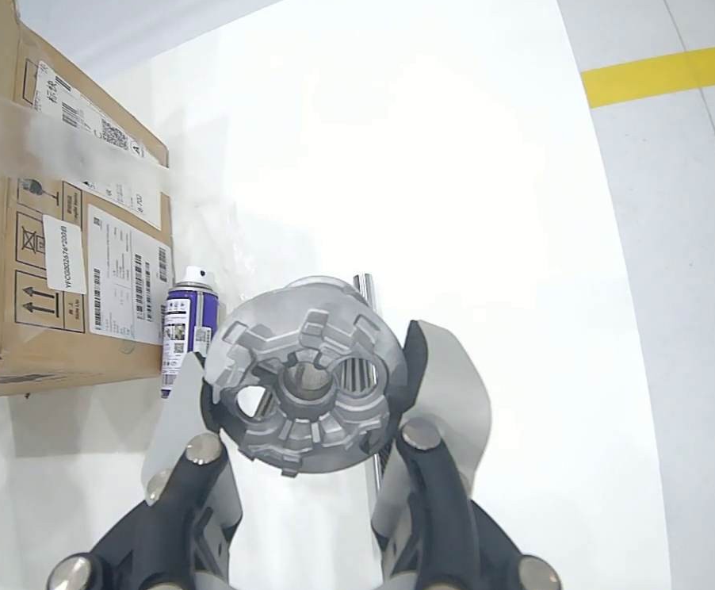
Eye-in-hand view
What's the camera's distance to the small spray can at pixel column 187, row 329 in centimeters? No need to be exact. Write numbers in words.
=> Thirty centimetres.
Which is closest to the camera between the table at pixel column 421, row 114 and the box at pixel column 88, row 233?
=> The box.
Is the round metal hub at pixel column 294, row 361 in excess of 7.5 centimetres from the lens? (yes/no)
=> Yes.
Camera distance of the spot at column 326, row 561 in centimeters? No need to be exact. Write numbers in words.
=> Twenty-eight centimetres.
